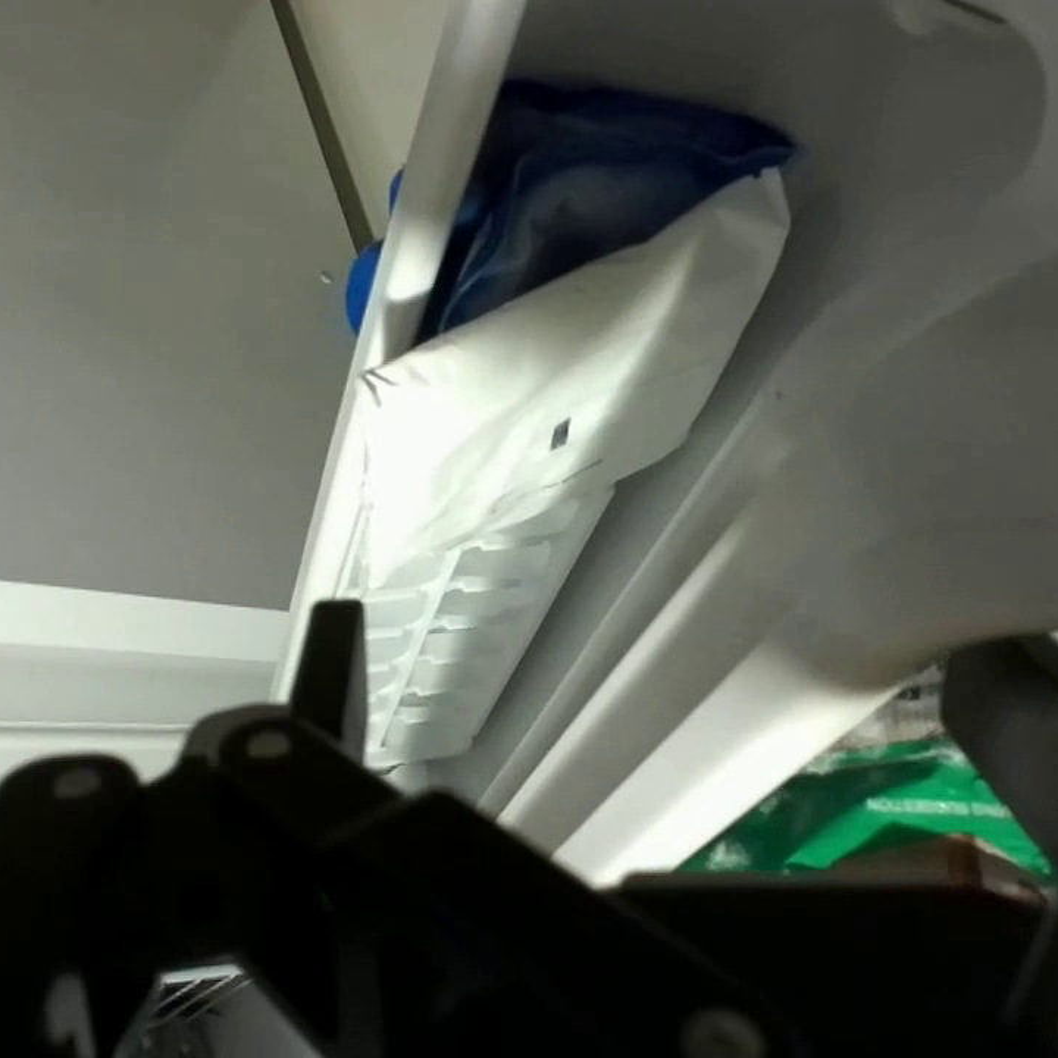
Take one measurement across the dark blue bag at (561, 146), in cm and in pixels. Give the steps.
Real size ~ 5.7 cm
Endpoints: (532, 80), (610, 253)
Size in the image = sqrt((610 - 532)**2 + (253 - 80)**2) = 190 px
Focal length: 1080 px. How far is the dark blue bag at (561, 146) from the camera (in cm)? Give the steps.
Depth = focal length * real size / size in the image = 1080 * 5.7 / 190 = 32.4 cm
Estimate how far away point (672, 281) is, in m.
0.31
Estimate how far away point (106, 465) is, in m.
0.70
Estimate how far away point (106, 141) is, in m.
0.92
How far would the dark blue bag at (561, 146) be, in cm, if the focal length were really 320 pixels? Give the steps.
Depth = focal length * real size / size in the image = 320 * 5.7 / 190 = 9.6 cm
